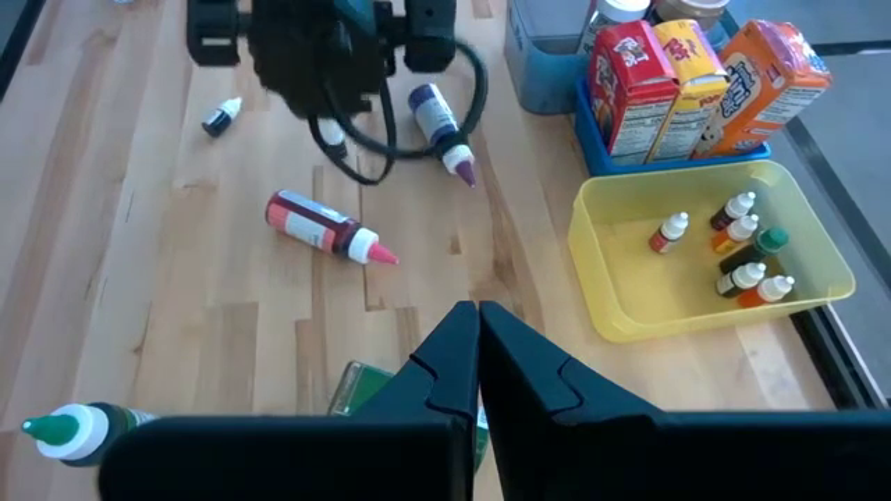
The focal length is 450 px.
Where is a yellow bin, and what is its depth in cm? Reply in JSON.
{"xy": [613, 299], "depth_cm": 32.1}
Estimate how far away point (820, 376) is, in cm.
36.0
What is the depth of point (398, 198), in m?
0.42
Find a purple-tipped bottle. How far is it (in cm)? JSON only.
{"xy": [442, 130], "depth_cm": 42.4}
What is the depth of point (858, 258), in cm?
143.7
